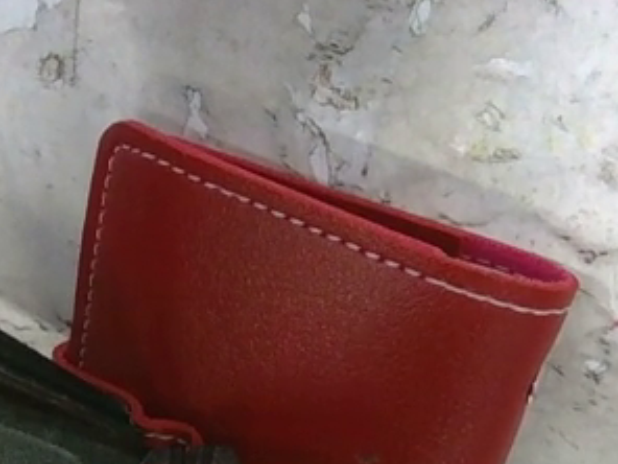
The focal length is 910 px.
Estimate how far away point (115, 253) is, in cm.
14.9
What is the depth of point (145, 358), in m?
0.153
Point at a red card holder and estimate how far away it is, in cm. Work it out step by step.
Pixel: (307, 329)
Endpoints: (76, 302), (508, 453)
Size in pixels = √((508 − 76)² + (453 − 302)²) = 458 px
Real size ≈ 7.4 cm
Depth = focal length × real size / size in pixels = 910 × 7.4 / 458 = 14.7 cm
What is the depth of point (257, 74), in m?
0.144
